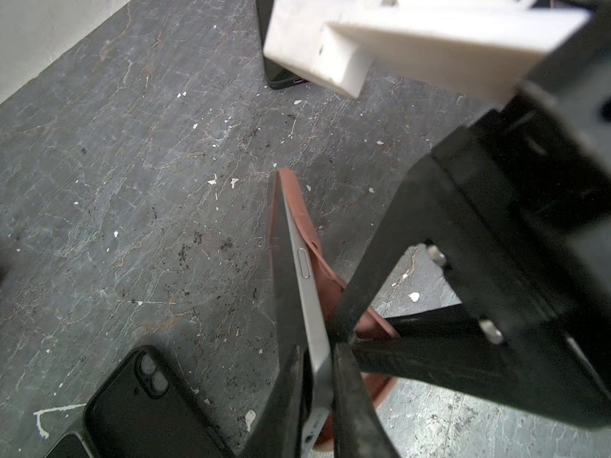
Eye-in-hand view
If you measured from the camera, would the point at <266, 104> or the point at <143, 59> be closer? -> the point at <266, 104>
If I'm looking through this camera, how far away is the point at <424, 291>? Use centimeters. -> about 21.2 centimeters
Is the point at <269, 179> further away from the camera than the point at <94, 25>? True or false? -> false
Looking at this photo, is the point at <259, 98> or the point at <133, 336> farther from where the picture was taken? -> the point at <259, 98>
What distance is there between the point at <266, 104> and the point at <424, 291>? Use centimeters. -> about 24.9 centimeters
Distance between the point at <94, 25> and the point at <259, 98> please
Use centimeters. -> about 33.9 centimeters
